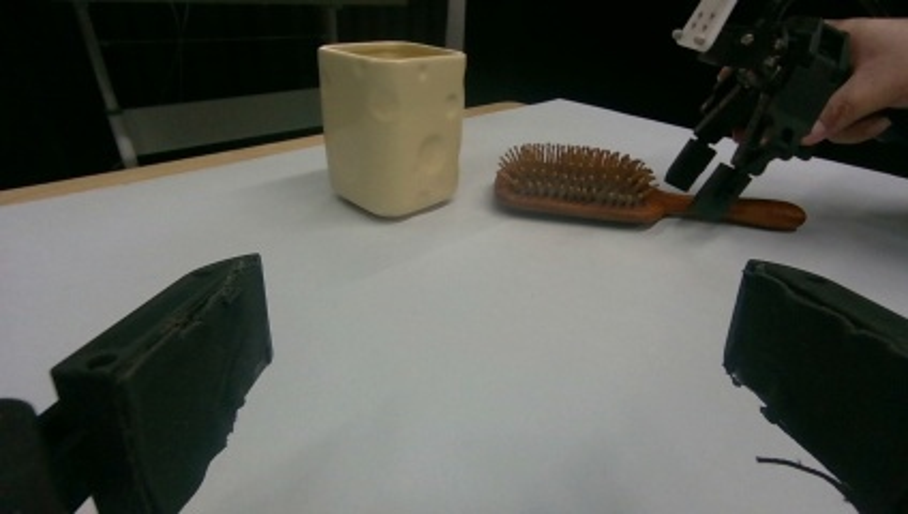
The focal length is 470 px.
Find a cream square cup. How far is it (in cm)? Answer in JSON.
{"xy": [395, 121], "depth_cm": 29.9}
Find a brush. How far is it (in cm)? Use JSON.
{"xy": [600, 187], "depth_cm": 34.2}
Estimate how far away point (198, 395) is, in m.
0.07
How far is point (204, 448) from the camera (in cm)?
7.2
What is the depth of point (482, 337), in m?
0.24
